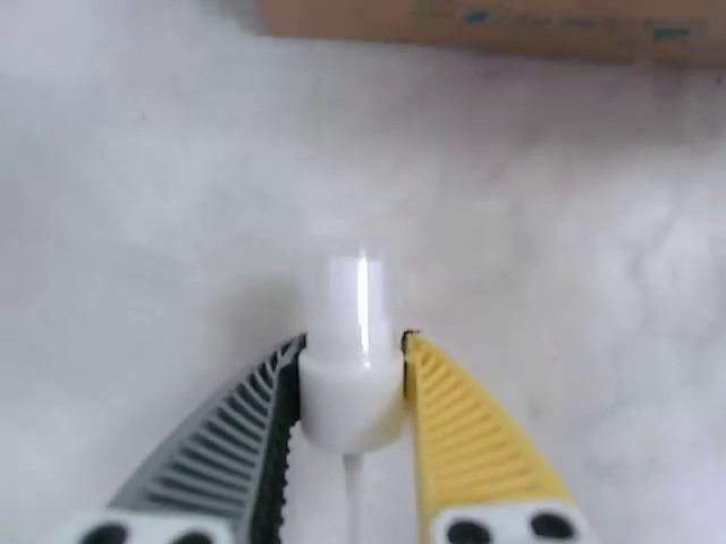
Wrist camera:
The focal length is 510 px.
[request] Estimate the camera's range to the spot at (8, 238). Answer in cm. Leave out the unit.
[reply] 13.1
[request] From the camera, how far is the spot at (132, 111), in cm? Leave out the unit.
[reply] 13.1
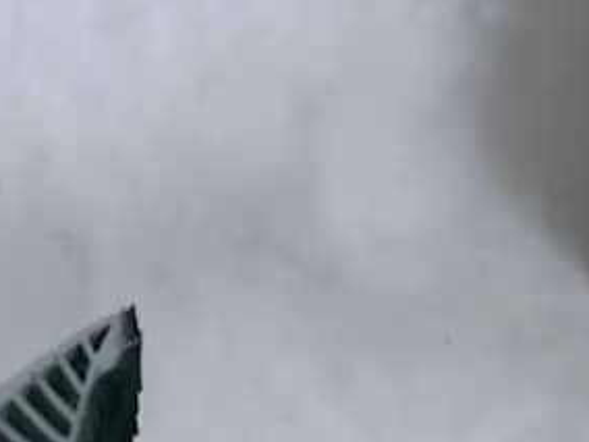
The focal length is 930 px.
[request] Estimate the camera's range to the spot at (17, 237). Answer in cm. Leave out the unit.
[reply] 18.0
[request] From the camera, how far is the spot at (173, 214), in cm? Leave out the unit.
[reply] 18.5
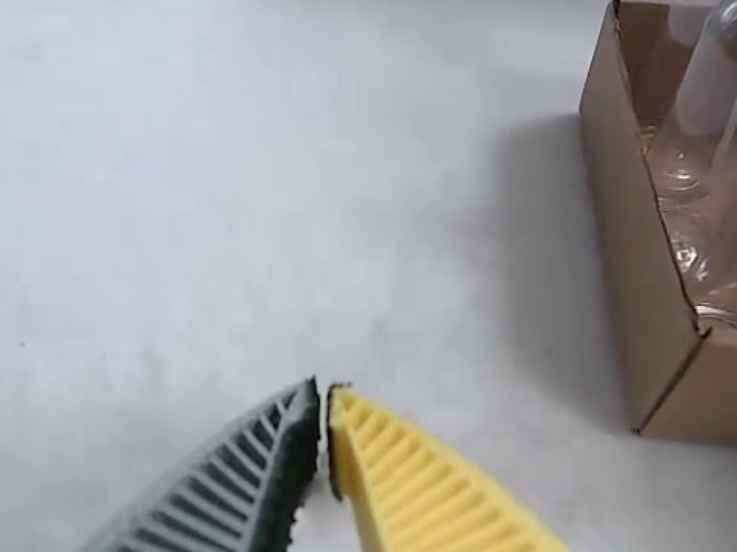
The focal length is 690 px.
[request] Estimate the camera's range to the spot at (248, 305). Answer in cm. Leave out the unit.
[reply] 25.9
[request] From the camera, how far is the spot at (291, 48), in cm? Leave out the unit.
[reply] 36.7
